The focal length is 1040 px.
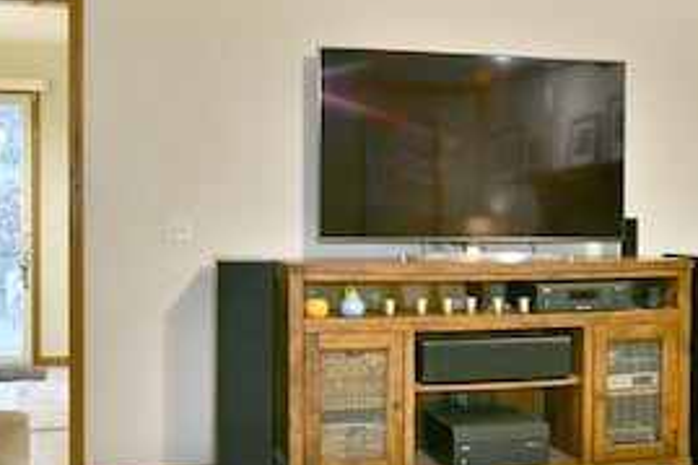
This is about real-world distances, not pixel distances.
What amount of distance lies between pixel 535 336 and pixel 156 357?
62.8 inches

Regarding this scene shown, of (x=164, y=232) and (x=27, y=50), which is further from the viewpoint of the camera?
(x=27, y=50)

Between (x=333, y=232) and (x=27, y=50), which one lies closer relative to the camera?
(x=333, y=232)

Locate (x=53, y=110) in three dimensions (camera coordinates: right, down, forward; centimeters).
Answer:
(-221, -91, 798)

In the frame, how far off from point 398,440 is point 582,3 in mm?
2215

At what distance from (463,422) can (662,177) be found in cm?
163

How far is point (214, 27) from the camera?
14.5 ft

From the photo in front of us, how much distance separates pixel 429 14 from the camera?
463 centimetres

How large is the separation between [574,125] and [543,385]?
3.78 ft

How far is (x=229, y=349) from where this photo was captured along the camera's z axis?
3935mm

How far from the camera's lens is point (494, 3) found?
15.4ft

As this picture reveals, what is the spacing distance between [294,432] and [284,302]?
503 millimetres

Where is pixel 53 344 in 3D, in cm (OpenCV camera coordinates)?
(-220, 84, 788)

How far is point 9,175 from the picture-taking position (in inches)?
323

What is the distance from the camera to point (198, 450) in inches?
174

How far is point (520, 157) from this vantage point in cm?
446

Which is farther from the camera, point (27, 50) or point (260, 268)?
point (27, 50)

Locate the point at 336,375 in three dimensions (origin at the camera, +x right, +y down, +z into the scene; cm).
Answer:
(-5, 55, 401)

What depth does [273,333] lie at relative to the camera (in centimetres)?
412

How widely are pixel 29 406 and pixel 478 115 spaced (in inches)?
132

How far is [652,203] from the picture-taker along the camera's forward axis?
4907mm
